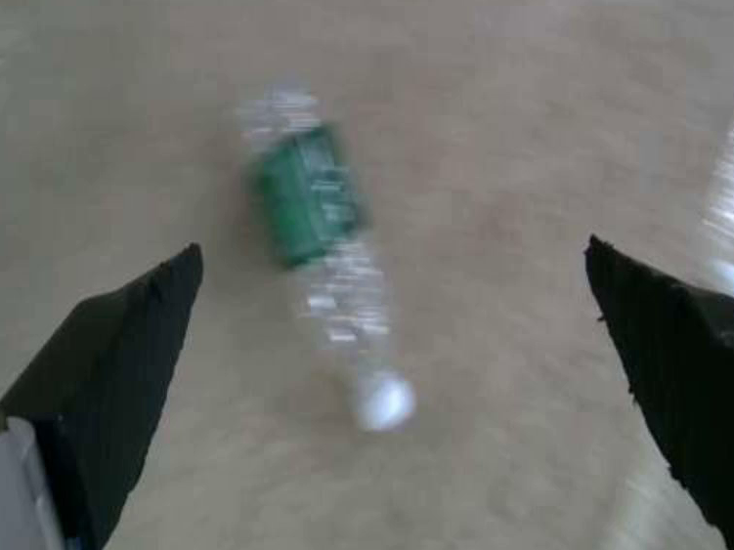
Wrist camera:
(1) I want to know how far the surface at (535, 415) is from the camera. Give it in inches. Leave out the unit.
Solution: 14.6
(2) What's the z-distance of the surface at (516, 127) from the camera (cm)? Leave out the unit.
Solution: 36.5
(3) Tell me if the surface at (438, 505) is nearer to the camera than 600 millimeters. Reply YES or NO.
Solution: YES
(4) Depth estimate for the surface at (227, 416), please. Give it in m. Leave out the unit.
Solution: 0.305
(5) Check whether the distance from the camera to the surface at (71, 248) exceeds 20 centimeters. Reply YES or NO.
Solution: YES
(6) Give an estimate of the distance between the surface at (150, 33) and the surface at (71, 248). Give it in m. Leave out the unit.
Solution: 0.110
